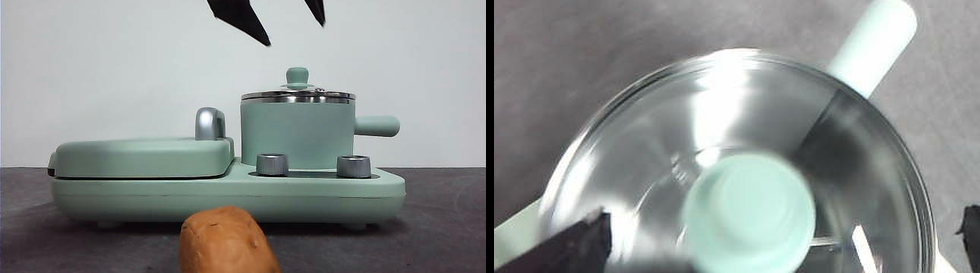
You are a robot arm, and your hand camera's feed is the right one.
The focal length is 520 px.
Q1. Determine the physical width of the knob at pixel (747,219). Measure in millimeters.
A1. Maybe 49 mm.

